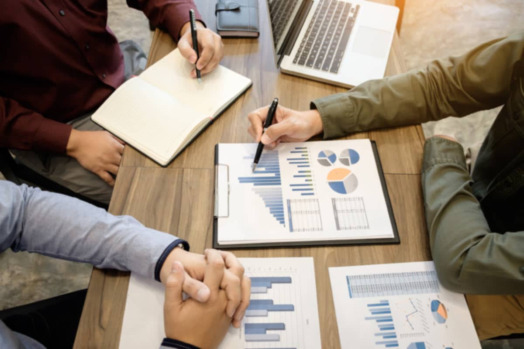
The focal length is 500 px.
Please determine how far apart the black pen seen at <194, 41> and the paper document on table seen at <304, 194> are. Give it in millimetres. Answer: 363 mm or so.
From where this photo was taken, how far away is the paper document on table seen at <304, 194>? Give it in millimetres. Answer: Roughly 826 mm from the viewpoint.
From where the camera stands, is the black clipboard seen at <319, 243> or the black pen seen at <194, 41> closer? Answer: That would be the black clipboard.
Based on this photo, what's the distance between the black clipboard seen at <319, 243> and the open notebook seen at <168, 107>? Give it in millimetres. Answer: Just about 369 mm.
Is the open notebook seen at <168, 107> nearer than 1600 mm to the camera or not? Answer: Yes.
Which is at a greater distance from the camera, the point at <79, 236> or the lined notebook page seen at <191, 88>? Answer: The lined notebook page seen at <191, 88> is further.
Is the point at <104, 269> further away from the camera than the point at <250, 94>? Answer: No.
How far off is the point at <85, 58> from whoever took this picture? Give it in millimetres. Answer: Approximately 1049 mm.
